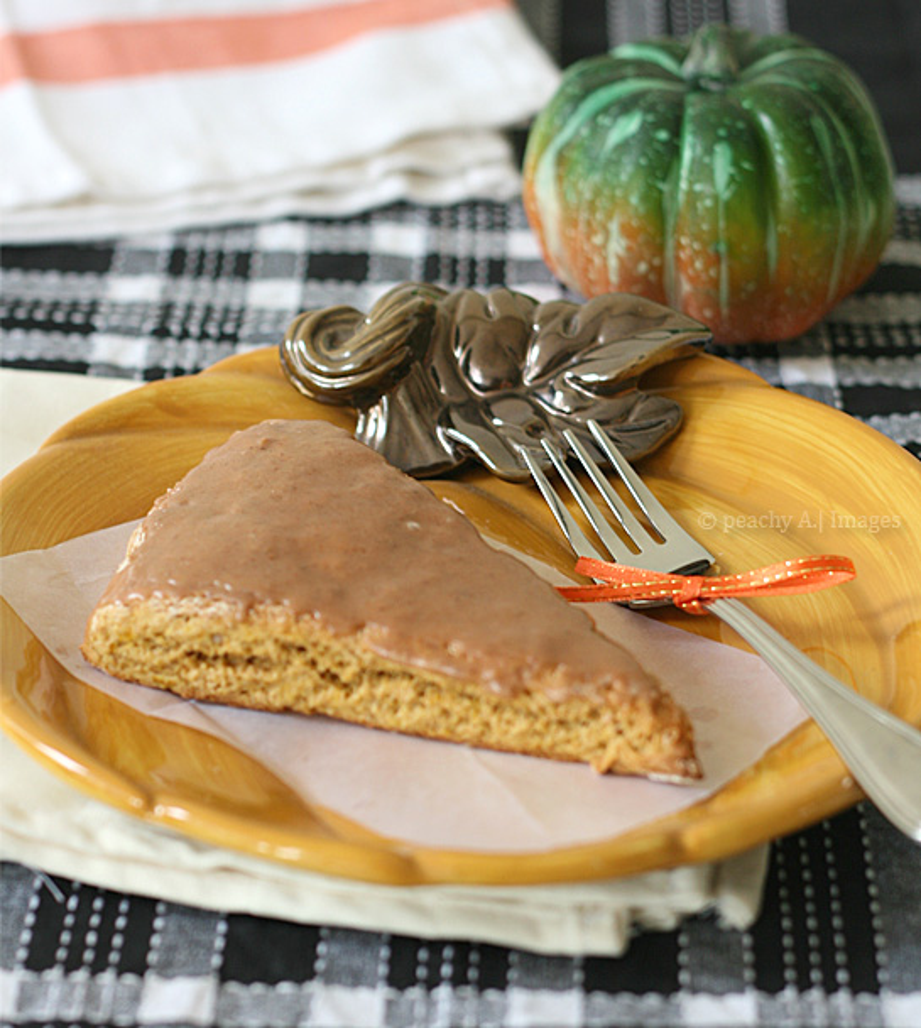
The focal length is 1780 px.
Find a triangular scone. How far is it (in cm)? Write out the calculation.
Pixel: (367, 614)
Edge pixels: (139, 533), (686, 721)
Apparent span = sqrt((686 - 139)**2 + (721 - 533)**2) = 578 px
True span ~ 11.2 cm
Distance from the camera = focal length * true span / apparent span = 1780 * 11.2 / 578 = 34.5 cm
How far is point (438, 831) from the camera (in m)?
0.32
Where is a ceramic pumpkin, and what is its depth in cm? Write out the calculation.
Pixel: (713, 181)
Edge pixels: (524, 158), (893, 202)
Apparent span = sqrt((893 - 524)**2 + (202 - 158)**2) = 372 px
True span ~ 9.4 cm
Distance from the camera = focal length * true span / apparent span = 1780 * 9.4 / 372 = 45.0 cm
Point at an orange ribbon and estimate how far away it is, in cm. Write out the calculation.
Pixel: (707, 584)
Edge pixels: (558, 590), (855, 574)
Apparent span = sqrt((855 - 558)**2 + (590 - 574)**2) = 297 px
True span ~ 6.0 cm
Distance from the camera = focal length * true span / apparent span = 1780 * 6.0 / 297 = 36.0 cm
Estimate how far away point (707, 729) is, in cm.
33.9
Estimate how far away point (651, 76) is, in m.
0.47
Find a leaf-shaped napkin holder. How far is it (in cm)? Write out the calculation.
Pixel: (490, 371)
Edge pixels: (284, 371), (693, 350)
Apparent span = sqrt((693 - 284)**2 + (371 - 350)**2) = 410 px
True span ~ 9.4 cm
Distance from the camera = focal length * true span / apparent span = 1780 * 9.4 / 410 = 40.8 cm
